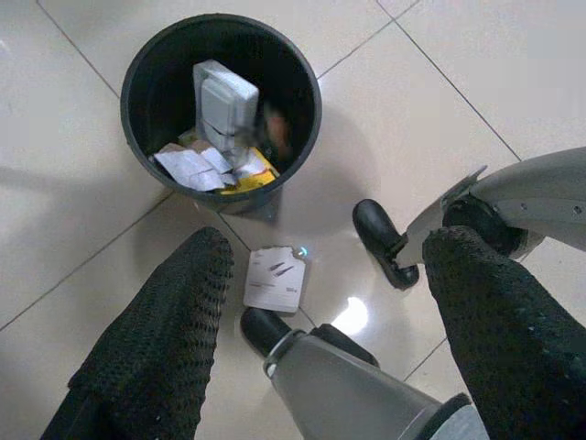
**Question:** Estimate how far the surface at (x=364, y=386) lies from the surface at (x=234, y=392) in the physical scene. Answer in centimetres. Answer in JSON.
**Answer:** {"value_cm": 48.7}

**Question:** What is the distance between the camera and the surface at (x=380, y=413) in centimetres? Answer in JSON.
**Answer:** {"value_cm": 19.3}

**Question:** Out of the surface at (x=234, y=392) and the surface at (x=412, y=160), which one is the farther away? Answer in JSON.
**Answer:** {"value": "surface at (x=412, y=160)"}

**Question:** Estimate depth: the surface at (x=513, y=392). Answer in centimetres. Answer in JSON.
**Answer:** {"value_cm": 6.5}

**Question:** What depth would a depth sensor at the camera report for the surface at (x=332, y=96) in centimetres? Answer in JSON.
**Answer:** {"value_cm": 73.1}

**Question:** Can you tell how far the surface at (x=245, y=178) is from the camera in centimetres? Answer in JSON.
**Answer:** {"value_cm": 58.9}

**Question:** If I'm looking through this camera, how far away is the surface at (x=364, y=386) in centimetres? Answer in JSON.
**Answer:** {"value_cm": 21.7}

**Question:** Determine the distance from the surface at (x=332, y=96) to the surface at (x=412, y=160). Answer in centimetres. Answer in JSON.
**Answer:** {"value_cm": 20.2}

